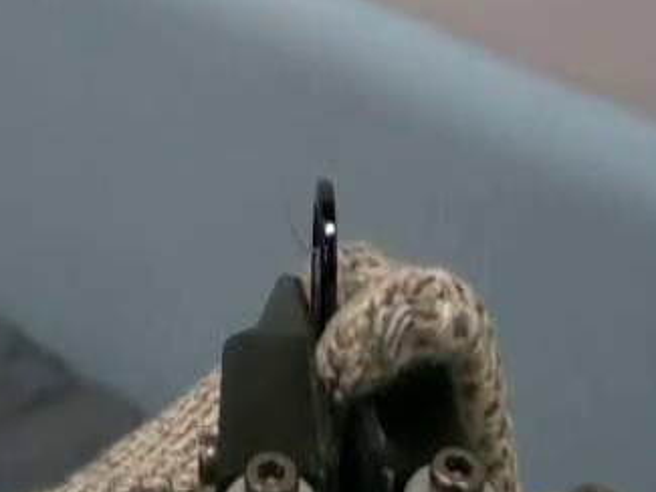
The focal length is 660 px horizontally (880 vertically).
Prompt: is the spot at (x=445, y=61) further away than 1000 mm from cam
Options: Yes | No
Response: No

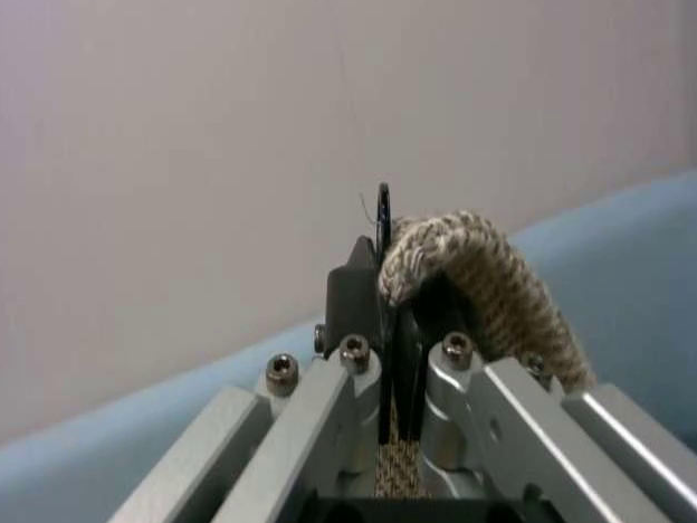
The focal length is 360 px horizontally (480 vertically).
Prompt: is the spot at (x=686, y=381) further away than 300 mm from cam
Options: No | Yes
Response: Yes

